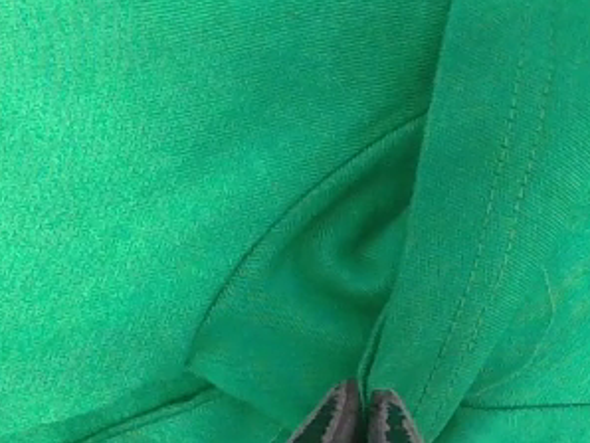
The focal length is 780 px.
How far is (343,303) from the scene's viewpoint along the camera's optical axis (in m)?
0.156

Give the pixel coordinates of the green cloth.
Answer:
(363, 398)

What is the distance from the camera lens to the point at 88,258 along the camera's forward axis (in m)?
0.149

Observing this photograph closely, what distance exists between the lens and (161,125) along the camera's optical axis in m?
0.149

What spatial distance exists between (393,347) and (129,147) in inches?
2.49

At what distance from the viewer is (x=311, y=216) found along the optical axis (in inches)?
6.05

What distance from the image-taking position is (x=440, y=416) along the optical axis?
162 millimetres

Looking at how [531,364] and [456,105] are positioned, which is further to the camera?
[531,364]

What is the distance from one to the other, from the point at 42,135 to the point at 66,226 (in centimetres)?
1.6

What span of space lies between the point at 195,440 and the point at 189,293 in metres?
0.033

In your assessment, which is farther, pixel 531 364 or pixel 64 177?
pixel 531 364

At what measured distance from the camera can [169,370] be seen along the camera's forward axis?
0.506ft

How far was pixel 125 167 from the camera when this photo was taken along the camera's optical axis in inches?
5.86

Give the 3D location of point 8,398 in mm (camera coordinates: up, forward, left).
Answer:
(-33, 148, 53)

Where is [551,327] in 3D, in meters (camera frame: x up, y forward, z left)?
(-0.025, 0.174, -0.060)

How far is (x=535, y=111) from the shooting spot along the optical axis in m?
0.155
